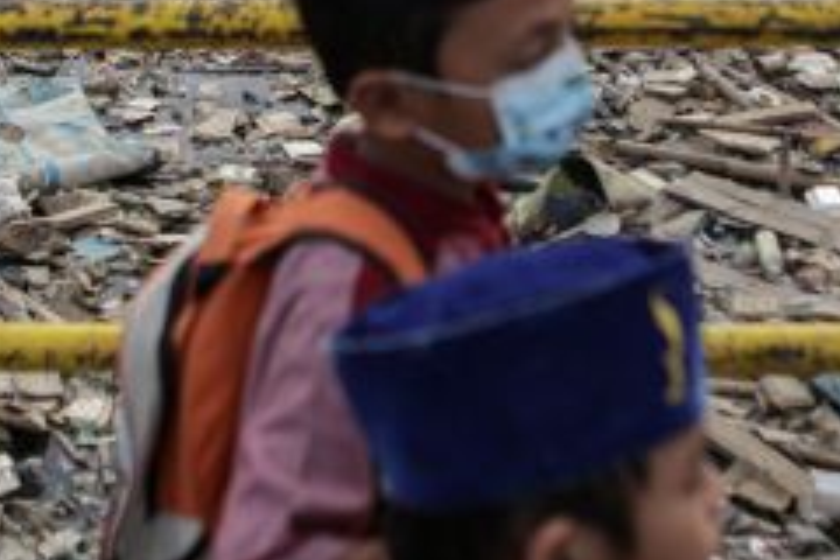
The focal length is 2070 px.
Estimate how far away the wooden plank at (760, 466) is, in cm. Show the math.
Endpoints: (708, 418), (811, 500)
True size: about 31.9 cm
Size in pixels = sqrt((811 - 708)^2 + (500 - 418)^2) = 132 px
Depth = focal length * true size / size in pixels = 2070 * 31.9 / 132 = 500.2 cm
